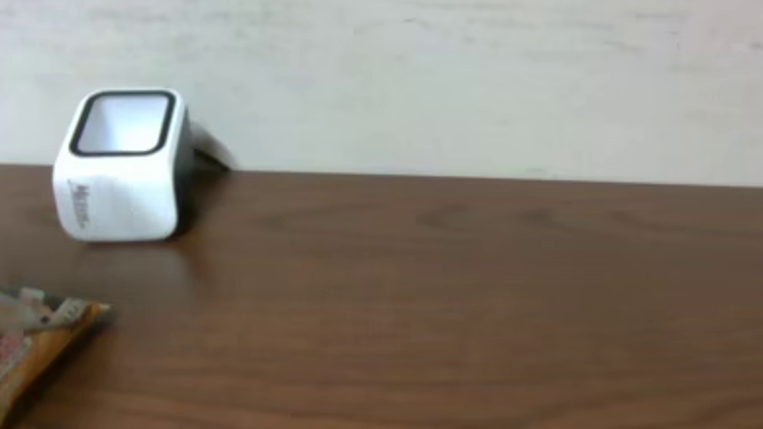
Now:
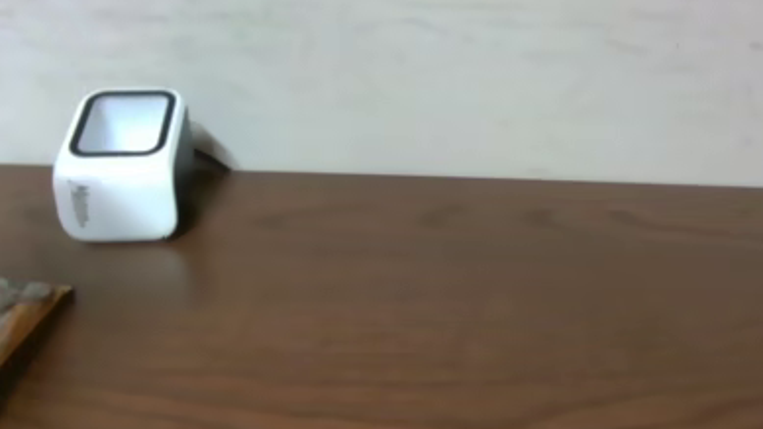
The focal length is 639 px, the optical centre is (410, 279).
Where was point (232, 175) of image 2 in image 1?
[232, 175]
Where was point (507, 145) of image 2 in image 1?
[507, 145]
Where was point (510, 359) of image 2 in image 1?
[512, 359]
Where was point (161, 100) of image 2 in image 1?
[162, 100]
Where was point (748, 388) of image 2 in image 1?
[749, 388]
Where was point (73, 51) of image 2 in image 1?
[73, 51]
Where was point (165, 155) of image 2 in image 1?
[165, 155]
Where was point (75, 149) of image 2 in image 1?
[75, 149]
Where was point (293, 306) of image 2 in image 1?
[294, 306]
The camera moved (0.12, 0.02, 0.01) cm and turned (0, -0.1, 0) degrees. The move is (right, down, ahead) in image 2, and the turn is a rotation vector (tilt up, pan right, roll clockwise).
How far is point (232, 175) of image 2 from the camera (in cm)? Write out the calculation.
Match in image 1: (232, 175)
Lens distortion: small
Corrected for the turn = (232, 175) rotated by (0, 0.1, 0) degrees = (233, 175)
Shift in x = 233 − 232 = 1 px, too small to triangulate
Depth by eye ≈ 60.3 cm
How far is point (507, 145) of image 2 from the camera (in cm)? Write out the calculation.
Match in image 1: (507, 145)
Lens distortion: small
Corrected for the turn = (507, 145) rotated by (0, 0.1, 0) degrees = (508, 145)
Shift in x = 508 − 507 = 1 px, too small to triangulate
Depth by eye ≈ 59.3 cm
